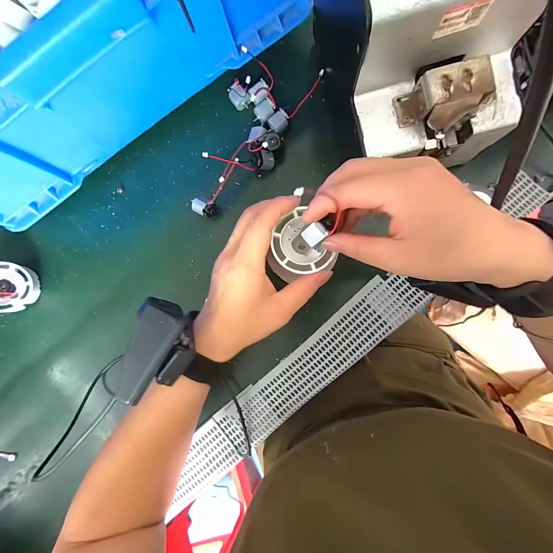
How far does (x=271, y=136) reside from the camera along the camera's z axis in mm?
281

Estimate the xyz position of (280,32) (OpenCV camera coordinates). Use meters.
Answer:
(0.004, -0.242, 0.267)

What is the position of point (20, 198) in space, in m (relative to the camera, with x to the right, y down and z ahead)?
(-0.268, -0.081, 0.281)

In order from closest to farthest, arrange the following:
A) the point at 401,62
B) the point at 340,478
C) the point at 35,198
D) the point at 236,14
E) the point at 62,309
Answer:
1. the point at 340,478
2. the point at 401,62
3. the point at 236,14
4. the point at 35,198
5. the point at 62,309

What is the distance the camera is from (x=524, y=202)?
0.28 metres

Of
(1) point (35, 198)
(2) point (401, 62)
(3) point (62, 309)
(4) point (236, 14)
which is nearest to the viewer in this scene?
(2) point (401, 62)

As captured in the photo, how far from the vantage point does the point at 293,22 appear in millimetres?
267

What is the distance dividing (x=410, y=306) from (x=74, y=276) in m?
0.39

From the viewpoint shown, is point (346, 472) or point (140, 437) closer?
point (346, 472)

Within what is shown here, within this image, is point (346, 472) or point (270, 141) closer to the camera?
point (346, 472)

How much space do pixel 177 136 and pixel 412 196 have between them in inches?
11.13

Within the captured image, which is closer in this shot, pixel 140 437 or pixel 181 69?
pixel 140 437

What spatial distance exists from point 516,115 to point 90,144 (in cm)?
38.2

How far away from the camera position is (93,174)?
12.24 inches

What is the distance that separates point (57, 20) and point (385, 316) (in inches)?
13.71

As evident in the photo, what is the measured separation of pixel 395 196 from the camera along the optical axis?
14.4cm

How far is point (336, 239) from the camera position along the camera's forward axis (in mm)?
185

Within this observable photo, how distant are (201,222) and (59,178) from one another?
0.499 ft

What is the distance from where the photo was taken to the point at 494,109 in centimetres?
20.9

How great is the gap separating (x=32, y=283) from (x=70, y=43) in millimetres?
254

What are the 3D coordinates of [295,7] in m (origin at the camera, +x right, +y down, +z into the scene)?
(0.019, -0.263, 0.263)

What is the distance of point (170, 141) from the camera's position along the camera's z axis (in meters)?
0.32

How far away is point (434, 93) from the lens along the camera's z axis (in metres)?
0.19
